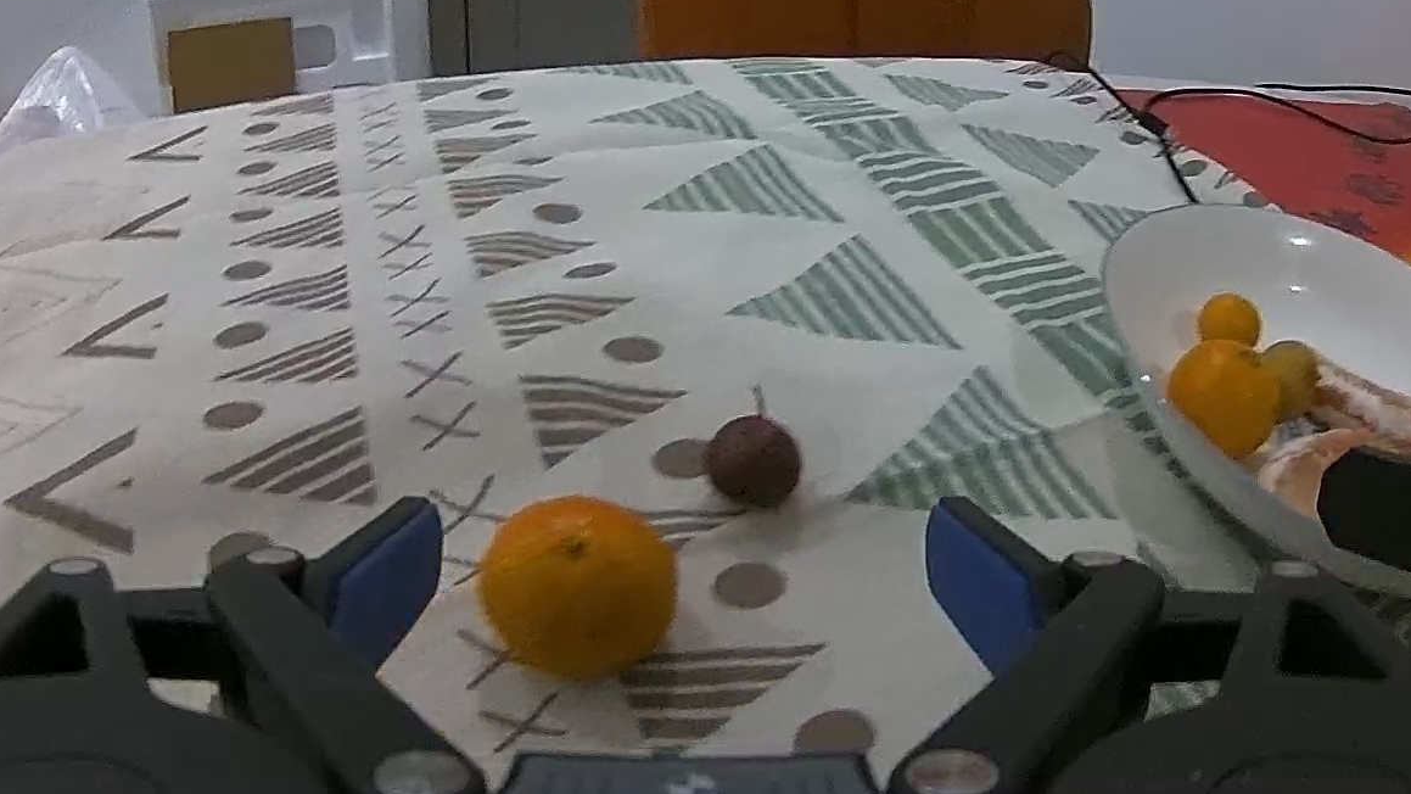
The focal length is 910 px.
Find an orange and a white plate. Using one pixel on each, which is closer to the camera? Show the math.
Orange: at (578, 579), depth: about 18.2 cm
White plate: at (1322, 288), depth: about 31.0 cm
Comparison: 18.2 < 31.0
Answer: orange
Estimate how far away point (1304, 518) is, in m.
0.18
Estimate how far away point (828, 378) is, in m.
0.28
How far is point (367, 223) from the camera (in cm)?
34.8
